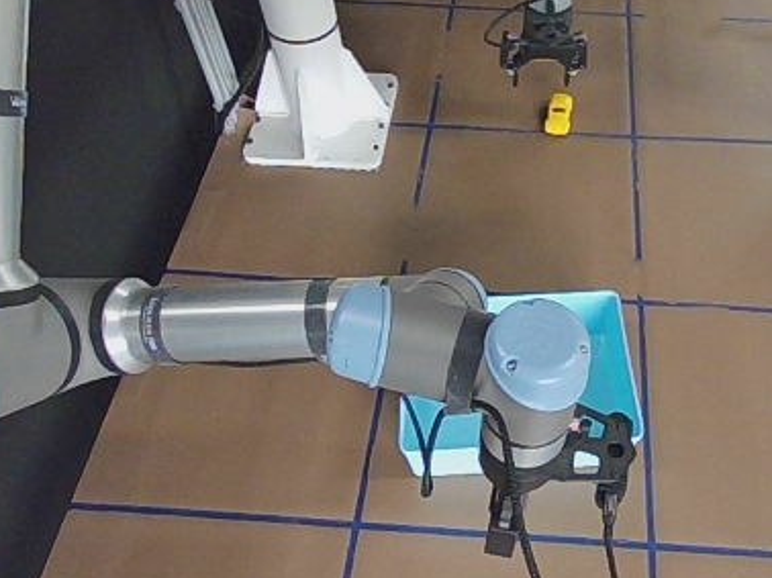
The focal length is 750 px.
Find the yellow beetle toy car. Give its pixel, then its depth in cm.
(558, 123), 145.9 cm
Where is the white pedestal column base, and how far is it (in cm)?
(315, 103), 137.3 cm
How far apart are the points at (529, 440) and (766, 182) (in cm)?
99.6
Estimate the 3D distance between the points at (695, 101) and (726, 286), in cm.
47.2
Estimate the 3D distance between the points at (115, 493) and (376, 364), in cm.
69.9
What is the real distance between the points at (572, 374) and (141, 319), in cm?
43.3
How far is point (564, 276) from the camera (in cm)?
126.7
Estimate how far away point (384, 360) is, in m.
0.551
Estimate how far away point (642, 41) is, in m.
1.643
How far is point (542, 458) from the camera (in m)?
0.625
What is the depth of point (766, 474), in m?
1.069
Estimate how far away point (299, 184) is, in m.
1.391
